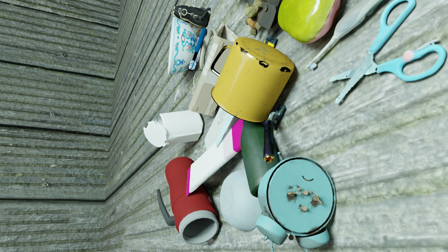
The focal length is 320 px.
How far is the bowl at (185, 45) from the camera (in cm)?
83.3
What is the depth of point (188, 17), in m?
0.818
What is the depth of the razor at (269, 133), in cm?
43.9
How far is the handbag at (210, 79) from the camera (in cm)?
73.0
